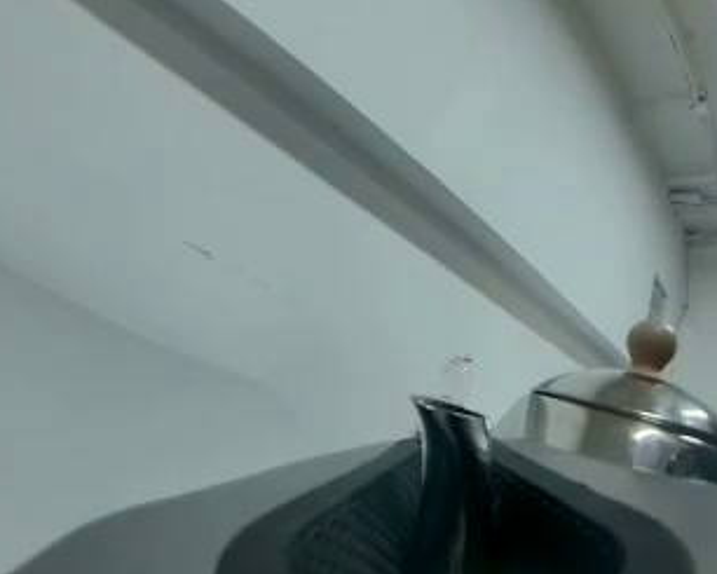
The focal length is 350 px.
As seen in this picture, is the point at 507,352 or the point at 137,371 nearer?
the point at 137,371

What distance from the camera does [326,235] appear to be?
100.7cm

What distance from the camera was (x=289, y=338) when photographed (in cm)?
97.6

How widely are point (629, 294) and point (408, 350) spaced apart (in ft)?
5.066

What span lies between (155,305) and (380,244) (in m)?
0.625

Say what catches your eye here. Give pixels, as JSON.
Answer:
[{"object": "thin metal spout", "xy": [453, 502]}, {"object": "lid", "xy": [638, 390]}]

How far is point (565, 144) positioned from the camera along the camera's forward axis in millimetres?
1314

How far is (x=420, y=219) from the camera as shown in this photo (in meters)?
1.143

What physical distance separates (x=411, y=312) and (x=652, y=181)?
2.219 metres

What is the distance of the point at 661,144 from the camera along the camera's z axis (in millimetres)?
1815

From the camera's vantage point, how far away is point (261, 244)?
3.046 feet

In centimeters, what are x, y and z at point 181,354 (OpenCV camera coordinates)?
(-42.1, 15.8, 83.6)

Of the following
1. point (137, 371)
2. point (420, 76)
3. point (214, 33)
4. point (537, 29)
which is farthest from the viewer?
point (537, 29)

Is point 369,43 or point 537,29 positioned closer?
point 369,43

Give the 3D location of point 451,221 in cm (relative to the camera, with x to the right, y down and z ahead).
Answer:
(31.3, -22.9, 117.9)

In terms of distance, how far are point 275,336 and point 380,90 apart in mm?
709

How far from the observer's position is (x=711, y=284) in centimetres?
213.8

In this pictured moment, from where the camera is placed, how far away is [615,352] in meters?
1.681
